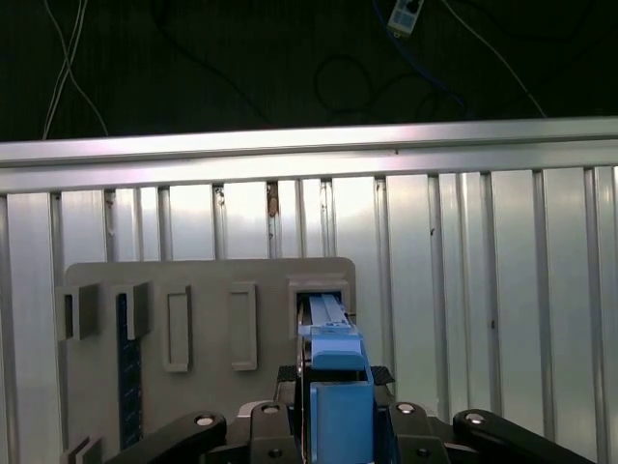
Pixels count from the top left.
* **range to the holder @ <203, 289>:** 0.27 meters
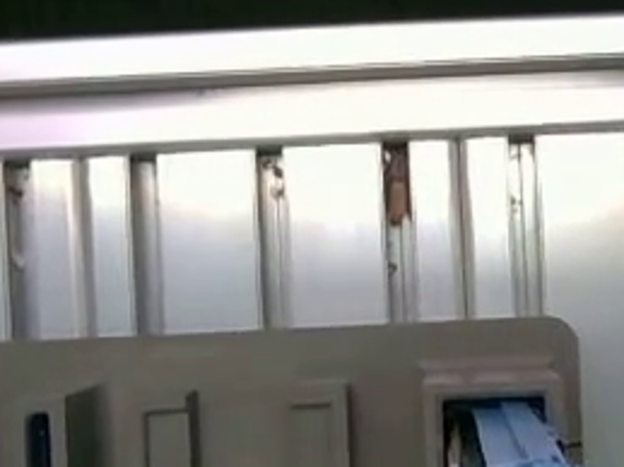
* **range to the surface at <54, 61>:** 0.32 meters
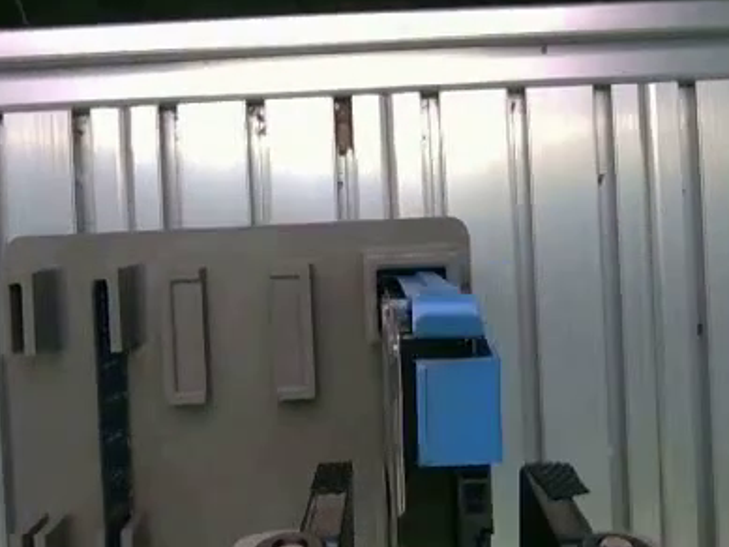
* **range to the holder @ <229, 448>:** 0.34 meters
